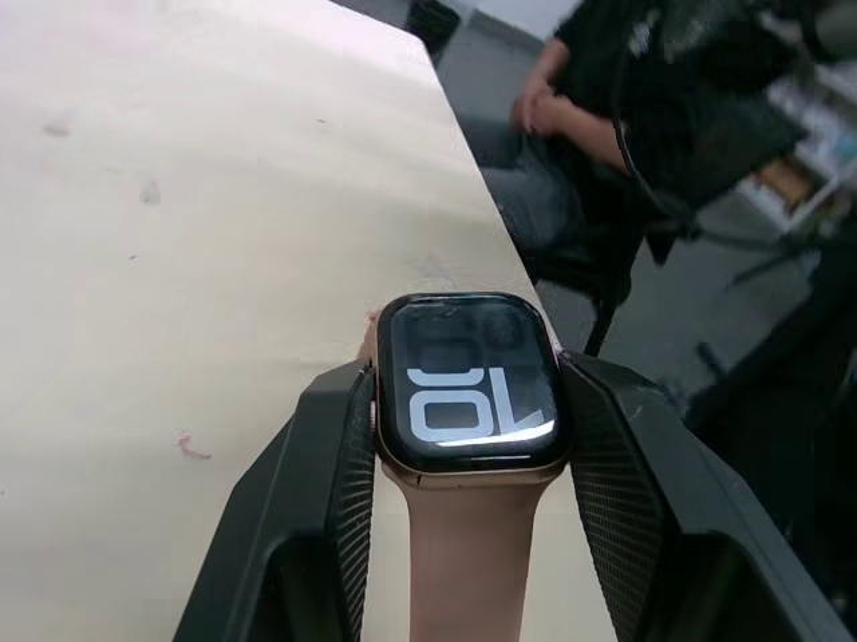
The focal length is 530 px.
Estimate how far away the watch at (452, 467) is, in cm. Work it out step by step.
Physical size ≈ 2.9 cm
Edges: (384, 469), (562, 466)
Size in pixels = √((562 - 384)² + (469 - 466)²) = 178 px
Distance = focal length × physical size / size in pixels = 530 × 2.9 / 178 = 8.6 cm
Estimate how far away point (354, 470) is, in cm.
7.1
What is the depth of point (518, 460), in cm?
8.4
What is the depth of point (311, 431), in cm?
7.1
